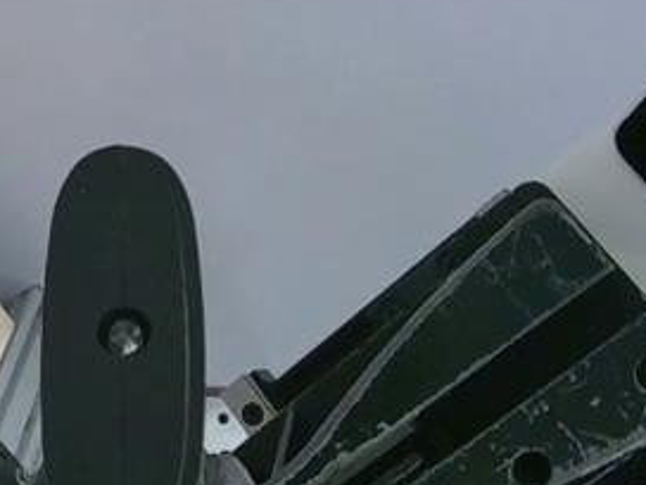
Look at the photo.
For the spot at 637,13 versus the remote @ 122,357, the deeper object is the spot at 637,13.
The spot at 328,148 sits 33.0in from the camera.
Comparing how far the spot at 24,405 and the spot at 359,331 are from the camera, the farther is the spot at 24,405.
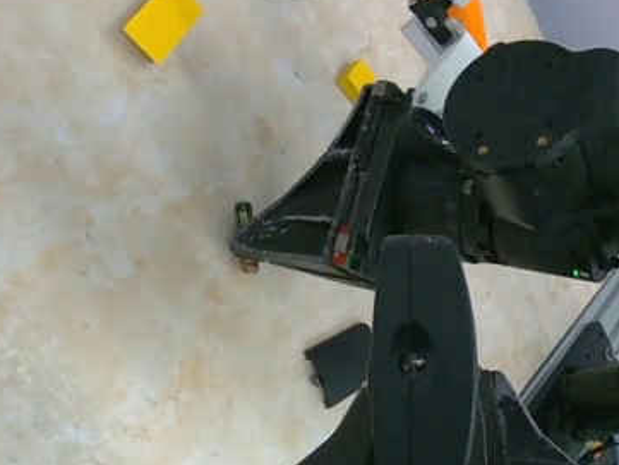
For the spot at 23,259 versus the spot at 347,71, the deeper object is the spot at 347,71.
The spot at 398,127 sits 14.4in from the camera.
Comparing how far the spot at 30,225 and the spot at 534,332 are from the camera, the farther is the spot at 534,332.
